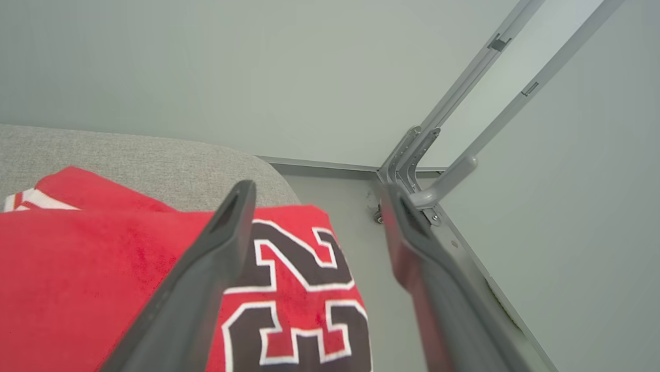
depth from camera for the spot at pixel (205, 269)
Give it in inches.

Estimated at 2.9in.

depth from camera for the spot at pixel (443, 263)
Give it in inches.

Estimated at 3.0in.

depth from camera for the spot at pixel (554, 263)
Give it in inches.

Estimated at 25.5in.

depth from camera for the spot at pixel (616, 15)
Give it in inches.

Estimated at 20.9in.

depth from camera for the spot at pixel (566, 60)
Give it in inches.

Estimated at 23.5in.

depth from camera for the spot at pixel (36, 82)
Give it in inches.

Estimated at 17.6in.

